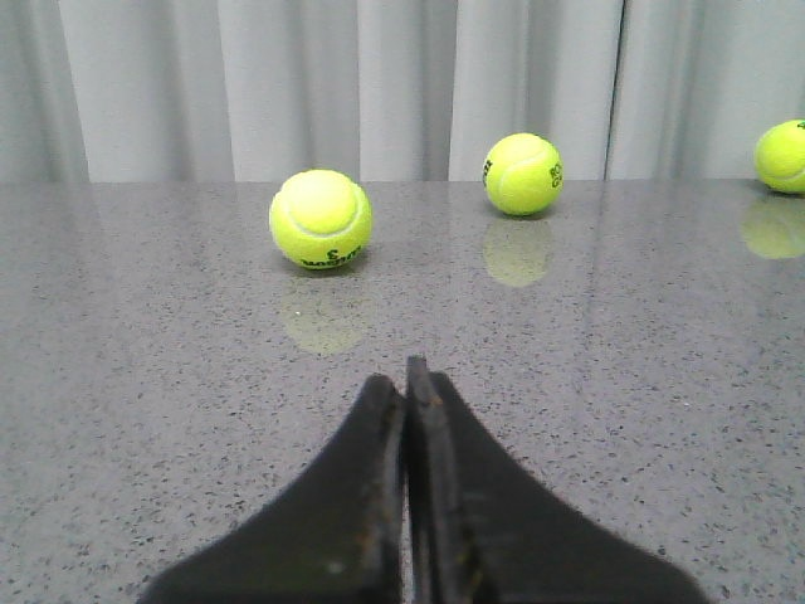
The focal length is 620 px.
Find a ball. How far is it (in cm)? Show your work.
Pixel: (320, 214)
Edge pixels: (269, 219), (371, 219)
Apparent size = 371 − 269 = 102 px
Real size ≈ 6.9 cm
Distance = focal length × real size / apparent size = 620 × 6.9 / 102 = 41.9 cm
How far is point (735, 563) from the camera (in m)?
0.195
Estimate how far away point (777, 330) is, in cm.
33.2
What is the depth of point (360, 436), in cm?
9.4
